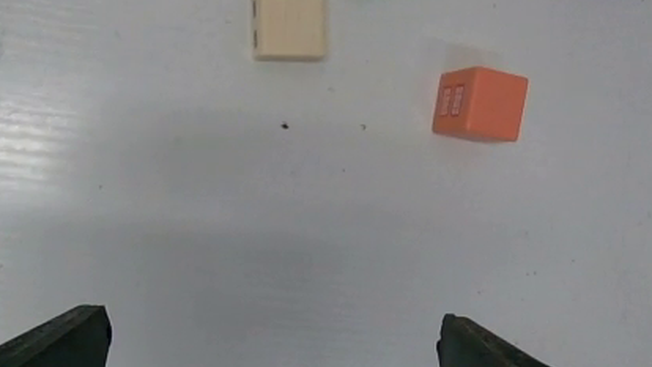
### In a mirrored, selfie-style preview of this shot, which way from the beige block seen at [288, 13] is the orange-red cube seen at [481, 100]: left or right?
left

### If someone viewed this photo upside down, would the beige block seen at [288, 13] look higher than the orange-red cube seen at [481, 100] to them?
no

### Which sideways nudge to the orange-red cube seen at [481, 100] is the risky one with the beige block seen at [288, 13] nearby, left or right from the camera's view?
left

